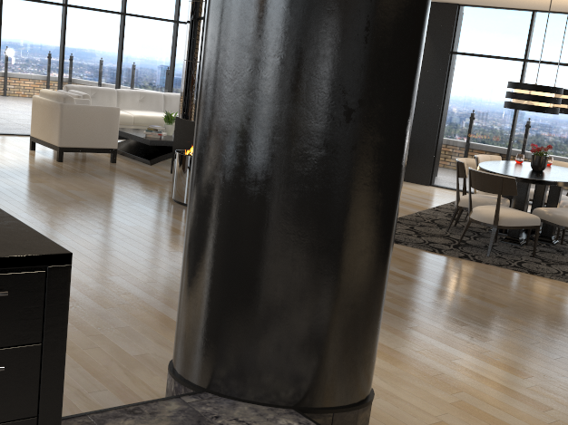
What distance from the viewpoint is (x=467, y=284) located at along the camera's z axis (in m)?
6.54

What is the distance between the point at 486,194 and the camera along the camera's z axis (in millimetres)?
9260

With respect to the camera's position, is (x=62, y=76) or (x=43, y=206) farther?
(x=62, y=76)

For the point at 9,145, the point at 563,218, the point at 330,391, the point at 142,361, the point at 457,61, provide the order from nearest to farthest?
1. the point at 330,391
2. the point at 142,361
3. the point at 563,218
4. the point at 9,145
5. the point at 457,61

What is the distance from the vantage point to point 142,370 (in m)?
4.02

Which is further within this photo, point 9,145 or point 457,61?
point 457,61

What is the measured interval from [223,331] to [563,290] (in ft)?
14.3

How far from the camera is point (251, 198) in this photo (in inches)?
123

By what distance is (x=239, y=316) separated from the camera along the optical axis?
322cm

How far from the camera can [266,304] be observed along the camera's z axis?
319 cm

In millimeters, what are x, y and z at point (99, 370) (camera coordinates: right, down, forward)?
(-916, 784, 3961)

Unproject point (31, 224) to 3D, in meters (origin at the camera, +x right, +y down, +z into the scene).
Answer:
(-2.14, 0.10, 6.80)

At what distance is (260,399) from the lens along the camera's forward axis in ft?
10.7

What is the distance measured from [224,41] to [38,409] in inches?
64.4

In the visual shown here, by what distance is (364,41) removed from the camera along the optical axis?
300cm

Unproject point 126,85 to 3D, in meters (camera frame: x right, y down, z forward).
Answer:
(-2.60, -2.10, 13.35)

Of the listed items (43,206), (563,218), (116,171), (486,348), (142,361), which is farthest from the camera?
(116,171)

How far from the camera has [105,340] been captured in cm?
437

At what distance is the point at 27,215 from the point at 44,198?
2.80ft

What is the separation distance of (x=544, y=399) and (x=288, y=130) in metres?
2.27

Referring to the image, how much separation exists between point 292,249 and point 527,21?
948cm

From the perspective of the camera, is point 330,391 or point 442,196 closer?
point 330,391

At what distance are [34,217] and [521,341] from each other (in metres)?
4.27
